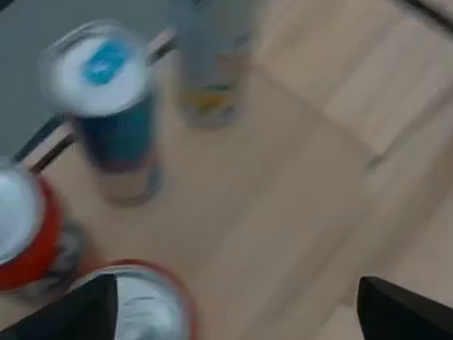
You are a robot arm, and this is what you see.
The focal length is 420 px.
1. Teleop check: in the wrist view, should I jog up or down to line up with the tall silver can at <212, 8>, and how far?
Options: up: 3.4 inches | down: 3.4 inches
up: 3.4 inches
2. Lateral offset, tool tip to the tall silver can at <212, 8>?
left: 0.4 inches
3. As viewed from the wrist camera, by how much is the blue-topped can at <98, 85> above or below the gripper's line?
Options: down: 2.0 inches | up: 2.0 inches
up: 2.0 inches
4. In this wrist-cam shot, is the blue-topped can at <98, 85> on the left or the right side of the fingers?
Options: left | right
left
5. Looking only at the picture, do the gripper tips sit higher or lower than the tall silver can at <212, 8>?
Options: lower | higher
lower
